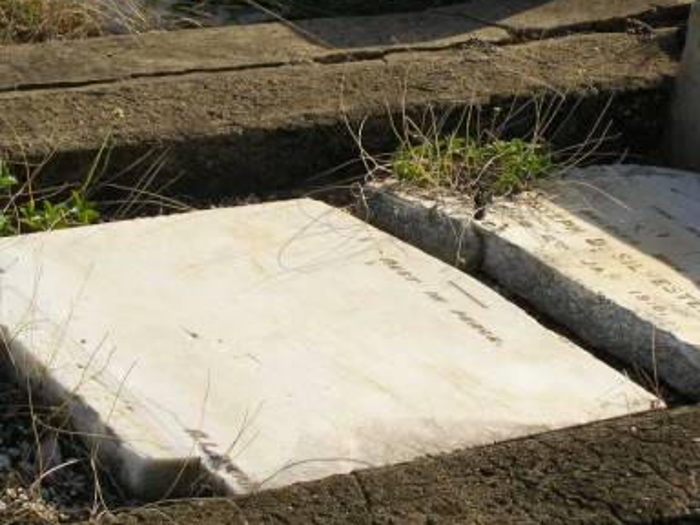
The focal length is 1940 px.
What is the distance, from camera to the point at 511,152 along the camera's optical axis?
4.31 meters

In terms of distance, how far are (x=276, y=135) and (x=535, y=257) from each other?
692 millimetres

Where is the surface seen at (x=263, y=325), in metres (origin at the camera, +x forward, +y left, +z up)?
(3.67, 0.16, -0.12)

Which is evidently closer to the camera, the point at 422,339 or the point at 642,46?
the point at 422,339

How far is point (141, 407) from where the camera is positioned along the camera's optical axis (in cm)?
334

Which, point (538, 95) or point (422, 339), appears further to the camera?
point (538, 95)

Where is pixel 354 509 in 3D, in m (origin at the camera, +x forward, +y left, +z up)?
(2.96, -0.01, -0.37)

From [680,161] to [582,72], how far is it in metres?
0.33

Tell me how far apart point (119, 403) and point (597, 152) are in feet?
5.57

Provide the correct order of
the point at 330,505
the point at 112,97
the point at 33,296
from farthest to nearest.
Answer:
the point at 112,97 > the point at 33,296 > the point at 330,505

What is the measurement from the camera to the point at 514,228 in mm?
4066

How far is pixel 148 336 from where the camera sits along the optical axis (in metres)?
3.58

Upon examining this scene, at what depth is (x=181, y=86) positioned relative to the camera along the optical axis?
441 cm

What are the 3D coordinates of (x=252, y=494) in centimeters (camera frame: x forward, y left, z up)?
(299, 15, -36)

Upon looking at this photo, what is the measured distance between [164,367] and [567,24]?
1.88 metres

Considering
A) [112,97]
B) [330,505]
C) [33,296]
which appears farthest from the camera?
[112,97]

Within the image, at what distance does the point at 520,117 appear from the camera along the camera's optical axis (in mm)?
4507

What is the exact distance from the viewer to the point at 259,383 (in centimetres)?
346

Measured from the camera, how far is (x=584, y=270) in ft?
12.8

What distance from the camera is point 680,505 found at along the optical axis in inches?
120

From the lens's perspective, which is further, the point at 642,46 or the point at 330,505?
the point at 642,46

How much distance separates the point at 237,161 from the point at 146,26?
1.03 m

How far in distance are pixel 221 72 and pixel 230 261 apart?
804 mm
